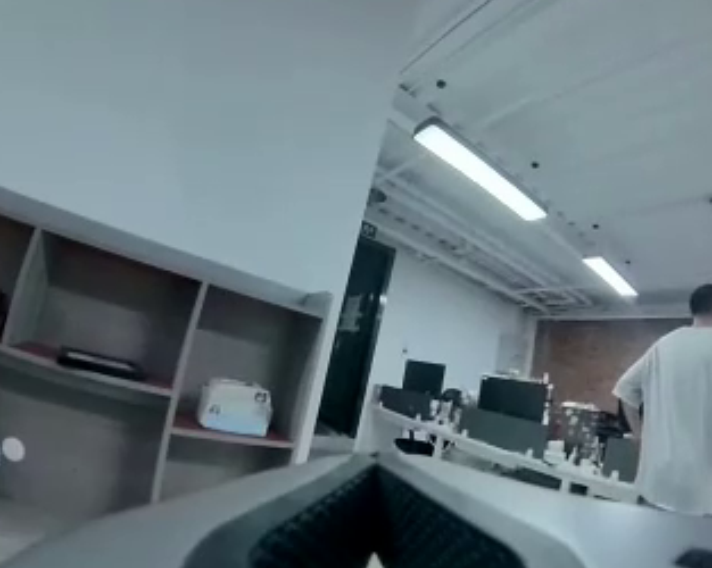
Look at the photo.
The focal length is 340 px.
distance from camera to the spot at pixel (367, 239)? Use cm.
About 431.1 centimetres.
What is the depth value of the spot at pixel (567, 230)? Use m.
About 3.269 metres.
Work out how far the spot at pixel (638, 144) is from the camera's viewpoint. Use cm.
About 187.5 centimetres.
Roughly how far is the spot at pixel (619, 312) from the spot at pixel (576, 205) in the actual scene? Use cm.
About 266.1 centimetres.
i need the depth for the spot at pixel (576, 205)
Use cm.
About 287.2 centimetres.
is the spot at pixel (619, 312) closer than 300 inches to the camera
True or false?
True.
